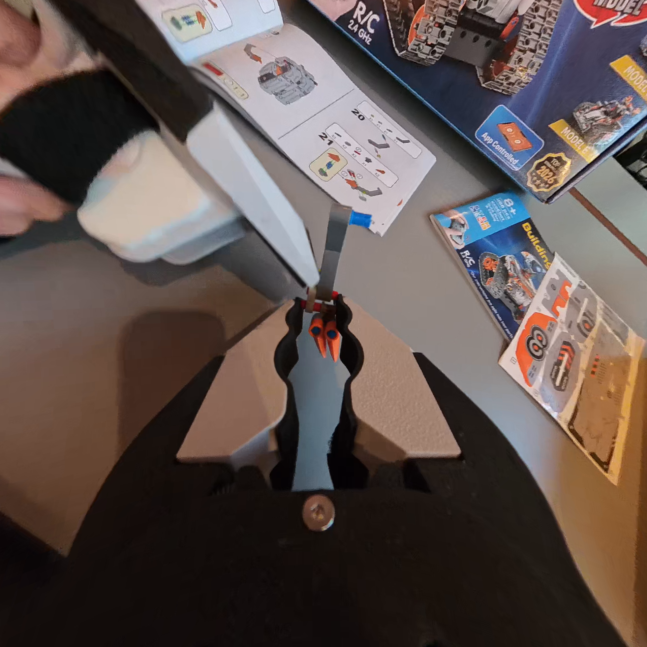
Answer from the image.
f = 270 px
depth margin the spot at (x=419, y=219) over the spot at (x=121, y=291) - 89 millimetres
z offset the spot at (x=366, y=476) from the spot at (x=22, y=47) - 62 millimetres
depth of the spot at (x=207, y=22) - 199 millimetres
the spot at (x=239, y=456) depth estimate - 64 millimetres
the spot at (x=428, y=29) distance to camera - 219 millimetres
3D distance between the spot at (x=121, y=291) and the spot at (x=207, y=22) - 213 millimetres
